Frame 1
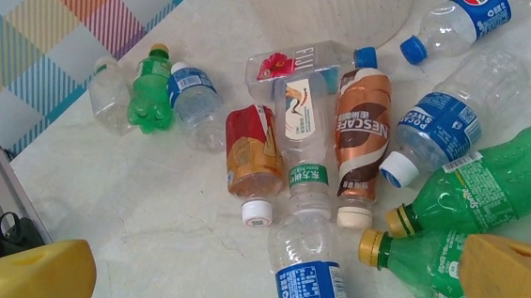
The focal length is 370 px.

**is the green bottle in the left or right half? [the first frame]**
right

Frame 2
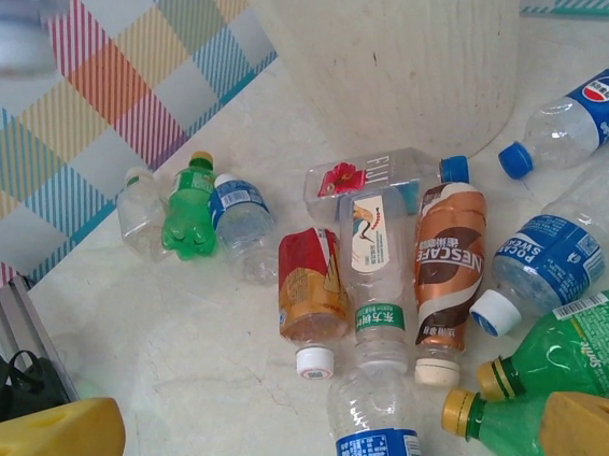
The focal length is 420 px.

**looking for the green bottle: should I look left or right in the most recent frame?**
right

